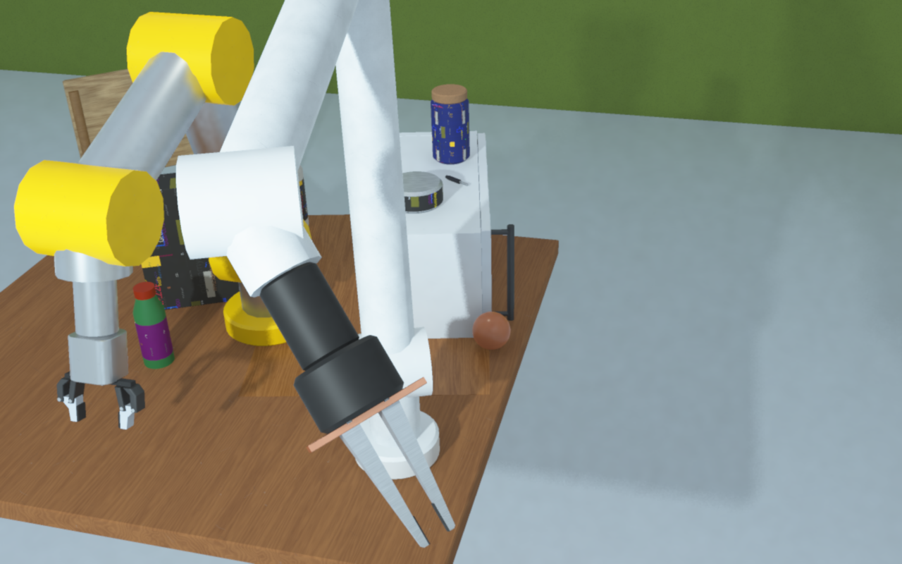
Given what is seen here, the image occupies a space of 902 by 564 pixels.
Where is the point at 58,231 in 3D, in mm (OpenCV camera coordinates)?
(-423, -54, 1063)

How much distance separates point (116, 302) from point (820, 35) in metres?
3.947

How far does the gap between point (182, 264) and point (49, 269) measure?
32.2 centimetres

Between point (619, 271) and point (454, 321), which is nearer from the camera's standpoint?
point (454, 321)

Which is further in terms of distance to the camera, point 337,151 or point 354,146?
point 337,151

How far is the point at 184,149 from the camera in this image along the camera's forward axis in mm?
3022

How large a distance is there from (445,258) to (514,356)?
0.179m

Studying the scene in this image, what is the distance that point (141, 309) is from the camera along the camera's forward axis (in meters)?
1.413

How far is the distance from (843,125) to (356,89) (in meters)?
3.961

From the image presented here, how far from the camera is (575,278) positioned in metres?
3.425

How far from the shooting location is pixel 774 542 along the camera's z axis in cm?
233.1

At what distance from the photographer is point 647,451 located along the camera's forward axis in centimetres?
262.6

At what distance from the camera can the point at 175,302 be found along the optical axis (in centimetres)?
160.0

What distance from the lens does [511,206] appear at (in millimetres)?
3930

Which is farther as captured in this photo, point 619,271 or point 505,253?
point 619,271

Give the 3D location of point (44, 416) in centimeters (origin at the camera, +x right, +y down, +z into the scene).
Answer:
(-56.4, 18.6, 136.8)

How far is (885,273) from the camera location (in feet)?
11.144
